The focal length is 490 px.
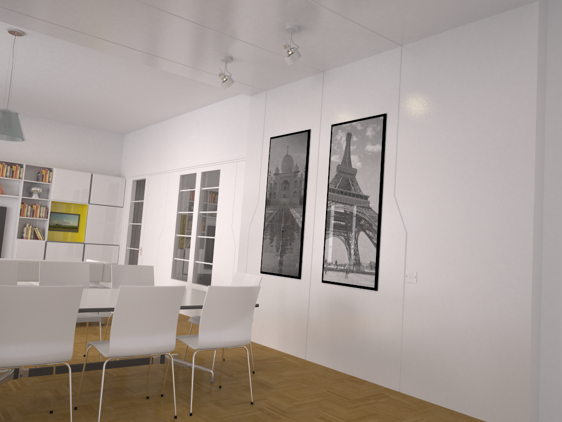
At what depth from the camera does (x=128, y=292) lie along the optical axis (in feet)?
10.4

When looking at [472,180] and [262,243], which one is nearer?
[472,180]

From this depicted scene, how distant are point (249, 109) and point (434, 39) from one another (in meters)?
2.99

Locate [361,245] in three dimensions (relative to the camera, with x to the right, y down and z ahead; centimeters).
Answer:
(82, 46, 498)

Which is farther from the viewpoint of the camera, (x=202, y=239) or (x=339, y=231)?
(x=202, y=239)

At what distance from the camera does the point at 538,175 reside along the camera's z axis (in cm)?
376

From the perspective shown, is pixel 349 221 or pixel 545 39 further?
pixel 349 221

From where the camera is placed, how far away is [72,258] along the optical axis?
32.6 ft

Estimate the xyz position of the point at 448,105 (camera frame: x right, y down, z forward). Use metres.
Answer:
(1.51, -0.86, 4.38)

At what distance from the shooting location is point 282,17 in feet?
14.6

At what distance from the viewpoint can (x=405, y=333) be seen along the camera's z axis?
4.47 metres

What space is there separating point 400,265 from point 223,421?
215 centimetres

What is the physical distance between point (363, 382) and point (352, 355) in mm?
305

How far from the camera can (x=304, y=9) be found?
4.27 metres

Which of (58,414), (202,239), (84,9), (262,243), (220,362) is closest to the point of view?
(58,414)

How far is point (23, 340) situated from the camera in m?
2.83

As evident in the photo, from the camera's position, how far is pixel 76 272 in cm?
492

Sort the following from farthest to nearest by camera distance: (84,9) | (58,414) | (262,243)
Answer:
1. (262,243)
2. (84,9)
3. (58,414)

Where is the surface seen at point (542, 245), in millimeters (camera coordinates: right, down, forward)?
(2031, 350, 3780)

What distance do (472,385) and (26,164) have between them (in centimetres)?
884

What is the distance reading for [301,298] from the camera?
221 inches

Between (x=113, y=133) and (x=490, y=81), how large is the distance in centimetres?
883

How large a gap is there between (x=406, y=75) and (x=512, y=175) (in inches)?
59.4
